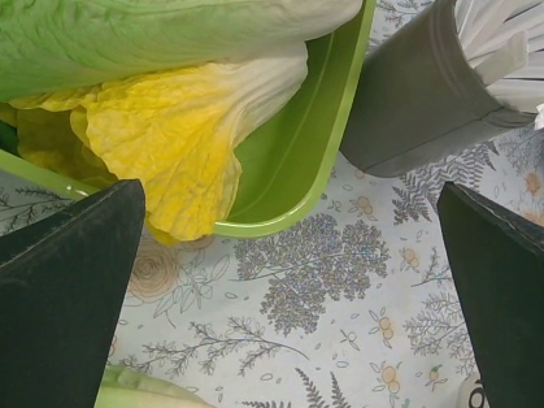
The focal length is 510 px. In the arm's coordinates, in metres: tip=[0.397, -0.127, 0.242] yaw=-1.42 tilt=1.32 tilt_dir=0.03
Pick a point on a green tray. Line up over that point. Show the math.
Green tray: pixel (287, 159)
Where the gripper would land: (145, 281)
Gap right in the image ~ 0.083 m
Gap up in the image ~ 0.088 m
Image right, in the arm's axes = (cos(yaw), sin(yaw)) = (cos(-1.42), sin(-1.42)) = (0.150, -0.989)
Image up, in the arm's axes = (-sin(yaw), cos(yaw)) = (0.989, 0.150)
Move = gap right * image right + gap up * image up = 0.083 * (0.150, -0.989) + 0.088 * (0.989, 0.150) = (0.099, -0.069) m
New position = tip + move = (0.397, -0.127) + (0.099, -0.069) = (0.496, -0.196) m
Distance to move = sqrt(0.099**2 + (-0.069)**2) = 0.121 m
Lined up before moving (within 0.02 m)? 0.121 >= 0.02, so no
